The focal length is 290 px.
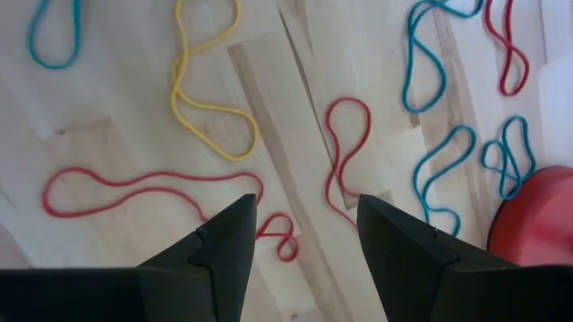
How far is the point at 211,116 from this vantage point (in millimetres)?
207

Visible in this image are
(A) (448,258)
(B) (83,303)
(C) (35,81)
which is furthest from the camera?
(C) (35,81)

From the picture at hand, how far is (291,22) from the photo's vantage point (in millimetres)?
206

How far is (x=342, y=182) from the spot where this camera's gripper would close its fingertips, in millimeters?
140

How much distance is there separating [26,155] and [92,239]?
69mm

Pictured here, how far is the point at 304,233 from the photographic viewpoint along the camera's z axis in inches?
9.69

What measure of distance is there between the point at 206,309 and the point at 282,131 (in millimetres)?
174

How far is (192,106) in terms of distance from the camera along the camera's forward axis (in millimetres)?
202

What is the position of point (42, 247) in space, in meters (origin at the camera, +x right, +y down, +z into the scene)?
(-0.165, 0.059, 0.197)

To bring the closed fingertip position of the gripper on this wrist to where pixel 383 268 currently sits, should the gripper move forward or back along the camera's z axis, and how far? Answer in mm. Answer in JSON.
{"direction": "back", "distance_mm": 24}

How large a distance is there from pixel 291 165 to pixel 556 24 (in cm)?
27.7

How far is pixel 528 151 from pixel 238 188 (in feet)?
0.952

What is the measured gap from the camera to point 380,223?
8.7cm

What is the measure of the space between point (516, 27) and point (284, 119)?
22.5 centimetres

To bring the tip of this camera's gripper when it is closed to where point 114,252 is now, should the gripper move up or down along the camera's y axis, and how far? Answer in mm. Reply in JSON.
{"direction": "down", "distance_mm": 48}

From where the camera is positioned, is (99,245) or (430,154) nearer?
(99,245)

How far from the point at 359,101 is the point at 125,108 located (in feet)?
0.555

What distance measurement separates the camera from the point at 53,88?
17.9cm

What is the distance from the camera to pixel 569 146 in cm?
30.3

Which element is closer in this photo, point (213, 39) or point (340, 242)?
point (213, 39)

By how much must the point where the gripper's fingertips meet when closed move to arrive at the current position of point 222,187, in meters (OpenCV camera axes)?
(-0.057, 0.001, 0.110)

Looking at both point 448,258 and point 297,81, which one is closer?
point 448,258

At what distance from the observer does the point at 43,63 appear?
17.5cm

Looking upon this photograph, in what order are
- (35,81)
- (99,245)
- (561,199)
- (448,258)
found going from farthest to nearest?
(561,199), (99,245), (35,81), (448,258)

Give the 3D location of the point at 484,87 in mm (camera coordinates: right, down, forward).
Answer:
(180, -67, 260)

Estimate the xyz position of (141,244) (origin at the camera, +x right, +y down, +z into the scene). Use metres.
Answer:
(-0.105, 0.061, 0.213)

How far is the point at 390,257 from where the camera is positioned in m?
0.081
